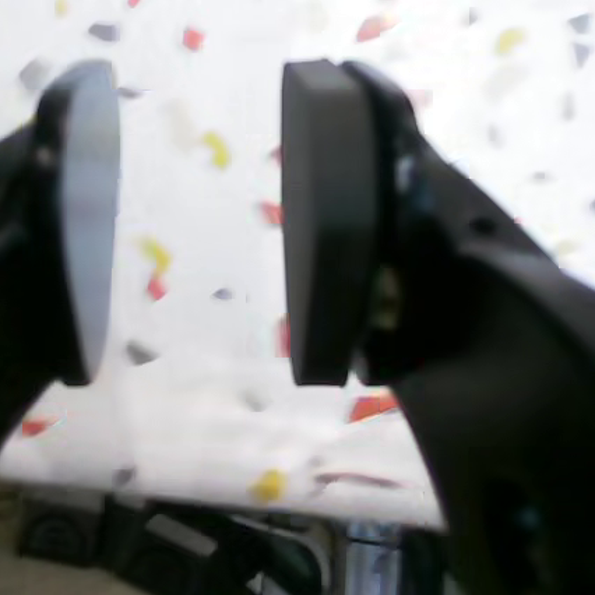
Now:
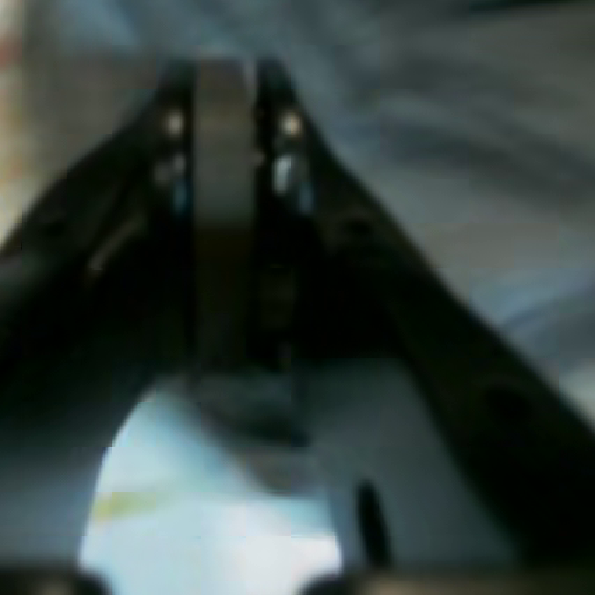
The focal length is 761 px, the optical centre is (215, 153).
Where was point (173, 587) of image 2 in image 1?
out of view
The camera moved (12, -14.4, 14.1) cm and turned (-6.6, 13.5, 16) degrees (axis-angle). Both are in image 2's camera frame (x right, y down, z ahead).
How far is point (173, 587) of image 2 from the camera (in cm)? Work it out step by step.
Match in image 1: out of view, so can't triangulate
Depth by eye ~ 12.3 cm
